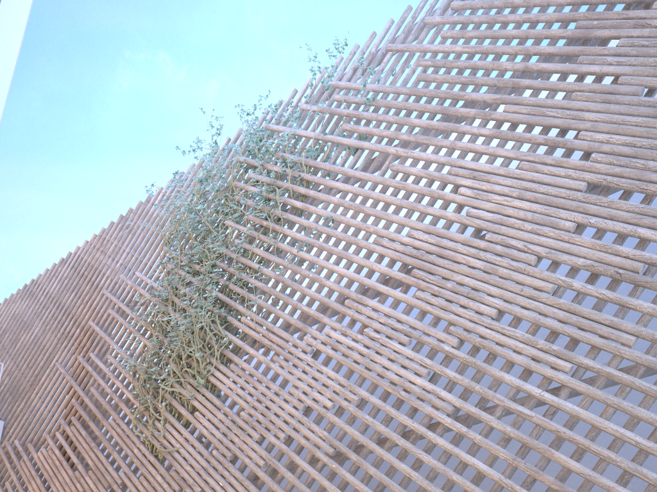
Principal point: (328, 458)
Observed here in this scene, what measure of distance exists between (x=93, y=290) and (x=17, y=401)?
106cm

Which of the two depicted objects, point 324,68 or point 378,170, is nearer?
point 378,170

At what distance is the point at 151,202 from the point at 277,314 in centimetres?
199

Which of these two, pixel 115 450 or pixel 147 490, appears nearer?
pixel 147 490

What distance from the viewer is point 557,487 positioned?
65.8 inches

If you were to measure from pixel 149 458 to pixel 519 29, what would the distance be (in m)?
2.68

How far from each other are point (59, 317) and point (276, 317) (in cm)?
236

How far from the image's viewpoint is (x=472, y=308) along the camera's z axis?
80.3 inches

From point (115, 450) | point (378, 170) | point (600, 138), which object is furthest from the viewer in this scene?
point (115, 450)

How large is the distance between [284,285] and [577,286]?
1484 millimetres

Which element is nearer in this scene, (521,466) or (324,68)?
(521,466)

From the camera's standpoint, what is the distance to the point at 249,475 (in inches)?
99.0

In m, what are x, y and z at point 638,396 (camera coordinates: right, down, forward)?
(1.59, -0.32, 2.72)

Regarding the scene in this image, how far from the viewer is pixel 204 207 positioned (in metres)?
3.39

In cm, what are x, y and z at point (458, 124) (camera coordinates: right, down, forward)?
(58, -149, 236)

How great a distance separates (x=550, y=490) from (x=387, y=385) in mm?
756

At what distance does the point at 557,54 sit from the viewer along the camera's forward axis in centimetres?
218

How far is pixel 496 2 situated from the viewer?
2.44 m

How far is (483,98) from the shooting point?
91.4 inches

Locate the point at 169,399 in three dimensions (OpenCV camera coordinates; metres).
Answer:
(-0.88, -0.32, 2.92)

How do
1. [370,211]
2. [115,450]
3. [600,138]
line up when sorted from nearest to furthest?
1. [600,138]
2. [370,211]
3. [115,450]

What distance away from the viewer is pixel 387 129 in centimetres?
270

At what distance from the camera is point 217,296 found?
298 cm
